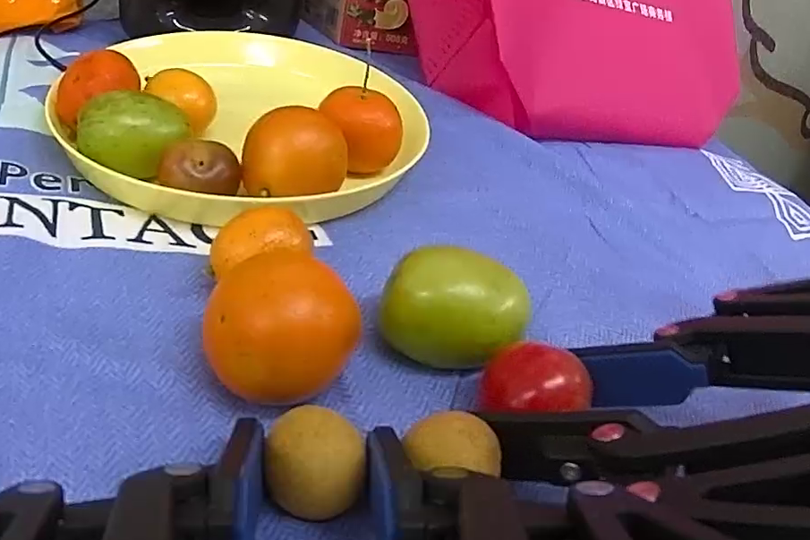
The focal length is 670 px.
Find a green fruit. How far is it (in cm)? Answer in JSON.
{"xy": [450, 308], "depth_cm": 18.9}
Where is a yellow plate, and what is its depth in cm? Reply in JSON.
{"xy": [256, 73], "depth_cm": 37.4}
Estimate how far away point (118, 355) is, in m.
0.18
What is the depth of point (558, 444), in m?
0.15
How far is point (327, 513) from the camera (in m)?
0.14
